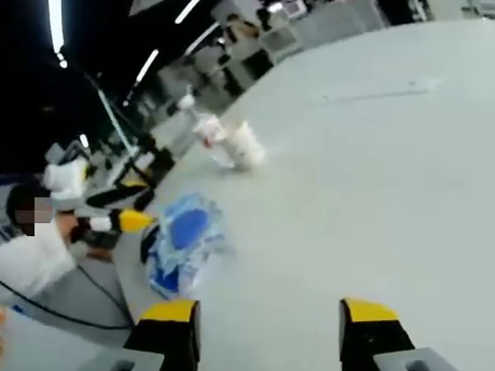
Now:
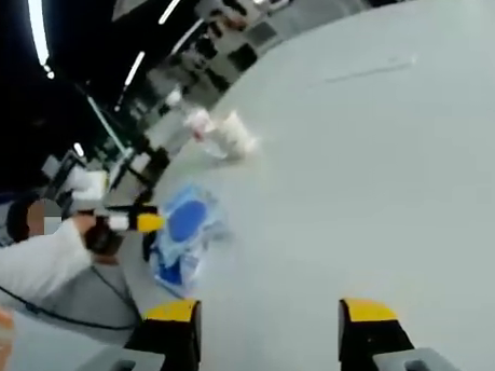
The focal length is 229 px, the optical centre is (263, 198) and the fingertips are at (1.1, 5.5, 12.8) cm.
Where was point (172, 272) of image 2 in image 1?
[169, 279]
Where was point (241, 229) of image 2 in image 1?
[244, 241]
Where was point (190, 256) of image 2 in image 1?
[189, 266]
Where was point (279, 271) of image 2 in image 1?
[281, 288]
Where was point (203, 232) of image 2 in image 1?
[204, 243]
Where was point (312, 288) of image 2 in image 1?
[313, 305]
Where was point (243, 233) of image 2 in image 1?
[246, 246]
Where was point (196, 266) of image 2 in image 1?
[195, 277]
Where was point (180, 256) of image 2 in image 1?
[179, 265]
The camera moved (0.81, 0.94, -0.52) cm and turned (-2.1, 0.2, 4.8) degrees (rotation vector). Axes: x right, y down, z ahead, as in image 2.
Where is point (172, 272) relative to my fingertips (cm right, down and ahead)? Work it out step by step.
Same point in image 1: (169, 279)
Lens distortion: too large to triangulate
Depth by eye ≈ 33.3 cm
Right of the camera ≈ -14.7 cm
Down from the camera ≈ 11.9 cm
From the fingertips = (right, down, depth) - fingertips = (-14.7, 11.9, 33.3) - (1.1, 5.5, 12.8) = (-15.8, 6.4, 20.5) cm
Between the fingers? no
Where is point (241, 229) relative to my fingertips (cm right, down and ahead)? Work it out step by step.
Same point in image 1: (244, 241)
Lens distortion: small
Corrected for the turn = (244, 241) rotated by (2.1, -0.2, -4.8) degrees = (247, 234)
Parallax in x = 247 - 241 = 6 px, too small to triangulate
Depth by eye ≈ 30.7 cm
Right of the camera = (x - centre x) * depth / focal length = (241 - 263) * 30.7 / 229 = -2.9 cm
Down from the camera = (y - centre y) * depth / focal length = (229 - 198) * 30.7 / 229 = 4.2 cm
From the fingertips = (right, down, depth) - fingertips = (-2.9, 4.2, 30.7) - (1.1, 5.5, 12.8) = (-4.0, -1.3, 17.9) cm
Between the fingers? no
